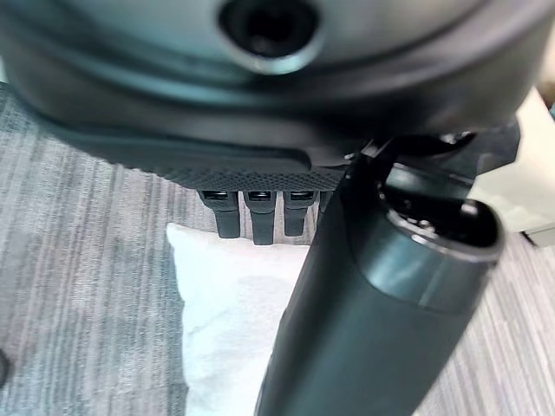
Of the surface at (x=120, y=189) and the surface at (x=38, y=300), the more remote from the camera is the surface at (x=120, y=189).
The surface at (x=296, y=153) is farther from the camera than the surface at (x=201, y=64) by 2 cm.
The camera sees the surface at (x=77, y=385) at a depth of 34 cm.
